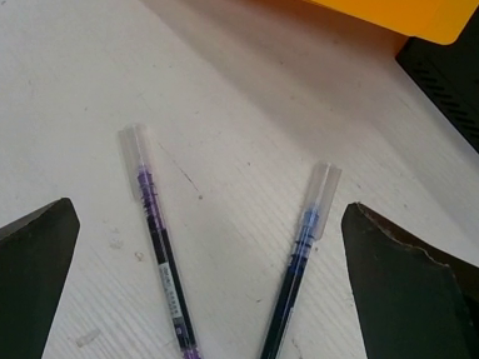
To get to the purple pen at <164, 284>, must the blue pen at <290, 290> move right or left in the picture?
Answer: left
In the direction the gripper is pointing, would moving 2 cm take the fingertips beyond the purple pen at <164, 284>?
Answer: no
